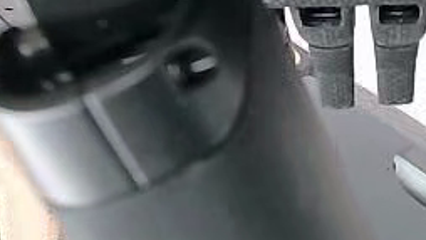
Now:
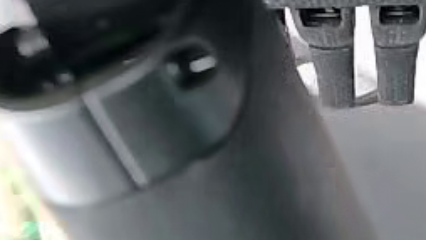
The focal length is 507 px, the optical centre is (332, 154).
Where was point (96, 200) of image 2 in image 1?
on the gripper
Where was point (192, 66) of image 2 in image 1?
on the gripper
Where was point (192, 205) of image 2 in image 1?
on the gripper
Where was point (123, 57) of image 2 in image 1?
on the gripper
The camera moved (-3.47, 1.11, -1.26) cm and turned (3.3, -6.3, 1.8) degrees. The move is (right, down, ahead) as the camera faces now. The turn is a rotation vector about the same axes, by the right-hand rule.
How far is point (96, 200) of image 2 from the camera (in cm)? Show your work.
Match in image 1: it moves with the camera, so can't triangulate
Depth by eye ≈ 5.3 cm
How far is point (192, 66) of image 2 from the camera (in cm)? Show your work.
Match in image 1: it moves with the camera, so can't triangulate
Depth by eye ≈ 5.1 cm
